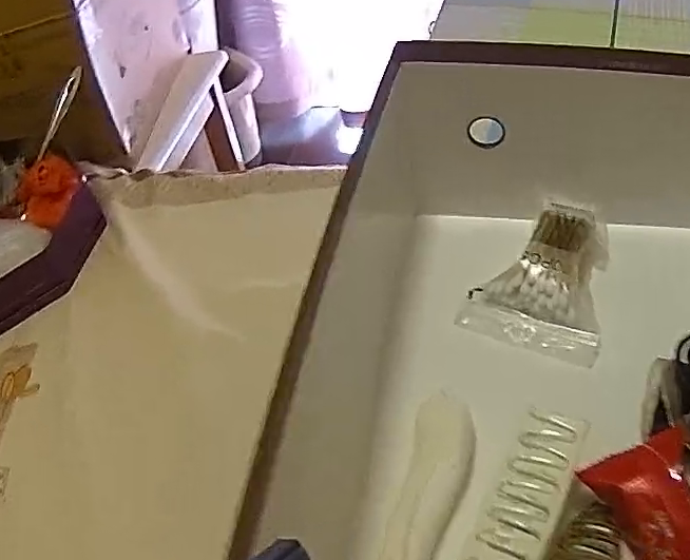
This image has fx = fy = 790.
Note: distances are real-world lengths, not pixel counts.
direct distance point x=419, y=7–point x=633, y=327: 1385 mm.
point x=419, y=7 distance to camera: 1631 mm.
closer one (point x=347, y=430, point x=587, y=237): Point x=347, y=430.
